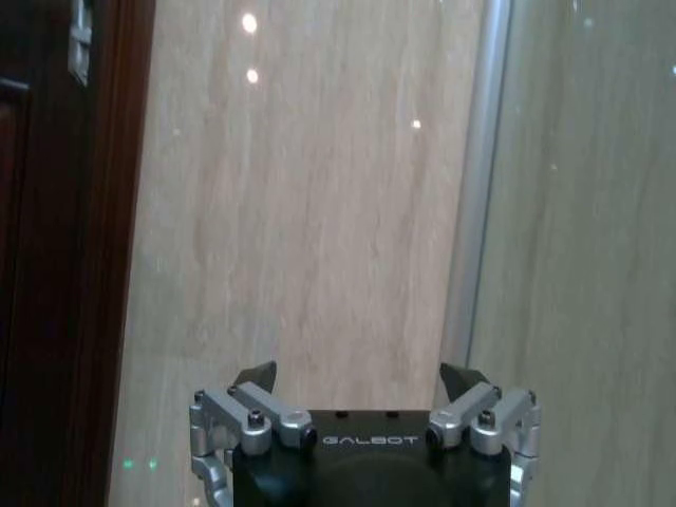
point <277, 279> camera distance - 53 cm
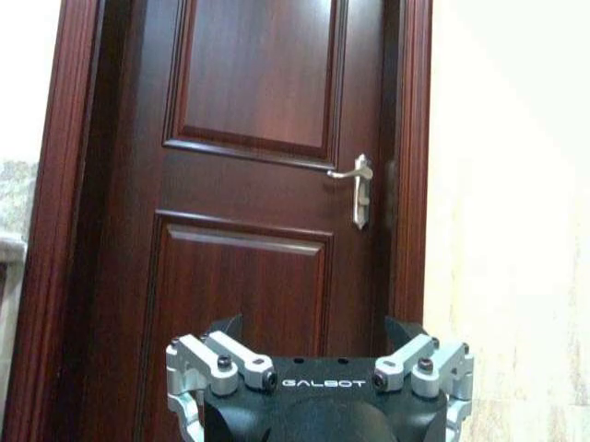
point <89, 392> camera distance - 67 cm
